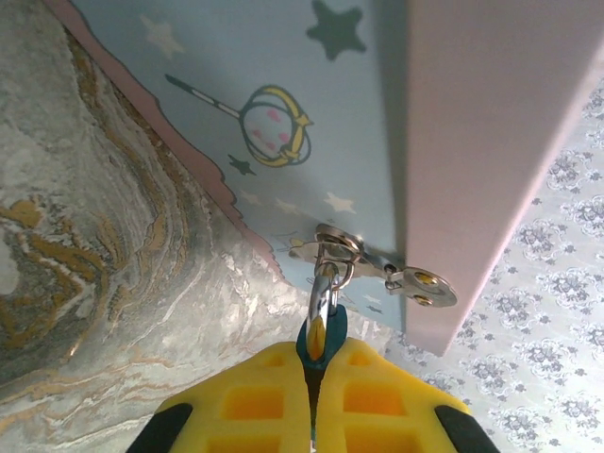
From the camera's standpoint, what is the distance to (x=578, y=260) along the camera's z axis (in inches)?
22.08

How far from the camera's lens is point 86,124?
0.07m

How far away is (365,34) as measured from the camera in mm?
36

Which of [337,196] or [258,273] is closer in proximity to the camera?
[337,196]

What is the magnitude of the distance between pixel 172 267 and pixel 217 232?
0.062ft

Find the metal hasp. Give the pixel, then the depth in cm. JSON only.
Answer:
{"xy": [335, 247], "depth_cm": 8.4}

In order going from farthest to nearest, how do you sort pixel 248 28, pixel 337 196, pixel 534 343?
pixel 534 343 > pixel 337 196 > pixel 248 28

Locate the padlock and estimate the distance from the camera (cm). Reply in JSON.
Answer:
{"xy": [322, 335], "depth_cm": 8.4}

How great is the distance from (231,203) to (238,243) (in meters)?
0.03

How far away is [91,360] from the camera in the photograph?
0.09 m

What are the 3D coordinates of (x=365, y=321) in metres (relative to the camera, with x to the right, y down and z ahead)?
(0.060, 0.096, 0.376)

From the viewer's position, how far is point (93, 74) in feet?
0.22

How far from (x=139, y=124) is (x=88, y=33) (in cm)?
2.1

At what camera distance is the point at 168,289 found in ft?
0.34

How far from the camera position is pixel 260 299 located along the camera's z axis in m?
0.16

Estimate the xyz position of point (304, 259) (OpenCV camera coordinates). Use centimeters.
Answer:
(-0.1, 1.0, 11.4)

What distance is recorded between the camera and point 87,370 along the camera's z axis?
87 mm

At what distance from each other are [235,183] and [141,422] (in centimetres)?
8.0

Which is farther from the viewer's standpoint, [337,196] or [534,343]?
[534,343]
